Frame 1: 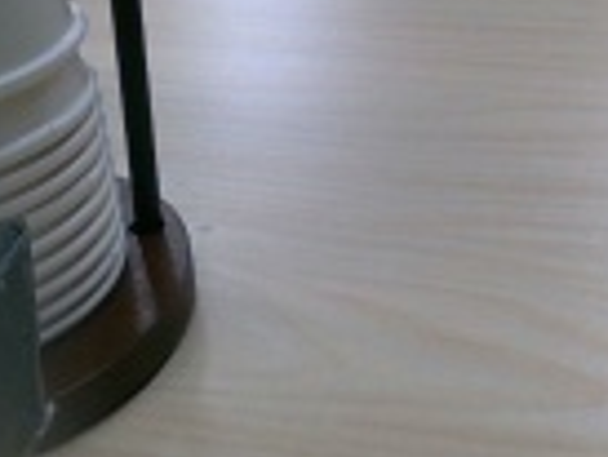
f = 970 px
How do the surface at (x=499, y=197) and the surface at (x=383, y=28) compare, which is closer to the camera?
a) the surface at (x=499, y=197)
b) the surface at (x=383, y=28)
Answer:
a) the surface at (x=499, y=197)
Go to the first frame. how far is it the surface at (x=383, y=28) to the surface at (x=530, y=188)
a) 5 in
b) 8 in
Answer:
a) 5 in
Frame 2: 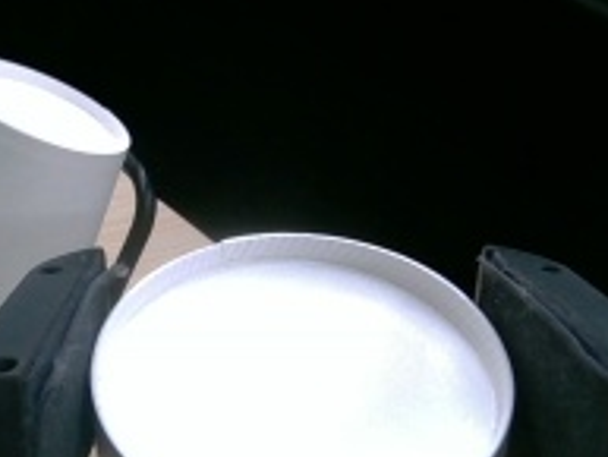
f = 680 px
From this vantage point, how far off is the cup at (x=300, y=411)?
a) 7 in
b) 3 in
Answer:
b) 3 in
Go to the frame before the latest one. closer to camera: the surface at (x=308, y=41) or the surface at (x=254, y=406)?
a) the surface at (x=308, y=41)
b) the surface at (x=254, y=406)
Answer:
b) the surface at (x=254, y=406)
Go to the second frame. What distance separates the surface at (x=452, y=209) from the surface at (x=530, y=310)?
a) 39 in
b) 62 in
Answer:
a) 39 in
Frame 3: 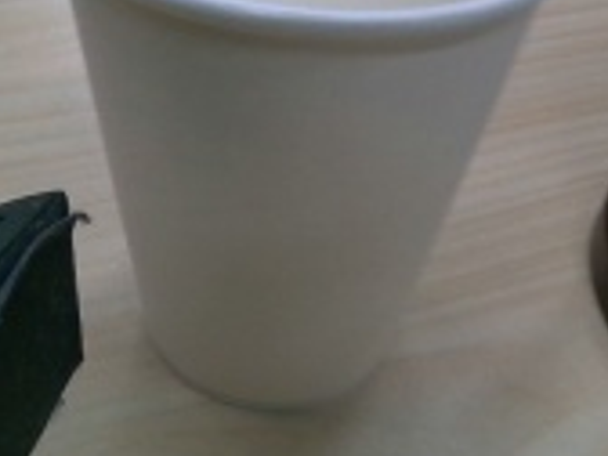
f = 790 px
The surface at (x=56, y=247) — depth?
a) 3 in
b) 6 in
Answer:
a) 3 in
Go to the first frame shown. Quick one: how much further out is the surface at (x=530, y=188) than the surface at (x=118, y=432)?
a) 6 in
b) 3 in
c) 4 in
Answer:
b) 3 in
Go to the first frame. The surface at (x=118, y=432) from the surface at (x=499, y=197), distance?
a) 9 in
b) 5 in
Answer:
b) 5 in
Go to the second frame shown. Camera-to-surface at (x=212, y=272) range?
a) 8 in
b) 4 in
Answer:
b) 4 in
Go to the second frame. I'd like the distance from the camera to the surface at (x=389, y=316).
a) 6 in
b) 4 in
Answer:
b) 4 in
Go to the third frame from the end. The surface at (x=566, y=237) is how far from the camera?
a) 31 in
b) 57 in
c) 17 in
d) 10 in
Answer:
d) 10 in
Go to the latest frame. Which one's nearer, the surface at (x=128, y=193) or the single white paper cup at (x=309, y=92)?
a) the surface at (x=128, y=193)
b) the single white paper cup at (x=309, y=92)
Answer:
b) the single white paper cup at (x=309, y=92)
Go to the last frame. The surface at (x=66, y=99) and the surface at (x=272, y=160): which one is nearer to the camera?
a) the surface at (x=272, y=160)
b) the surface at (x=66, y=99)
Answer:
a) the surface at (x=272, y=160)
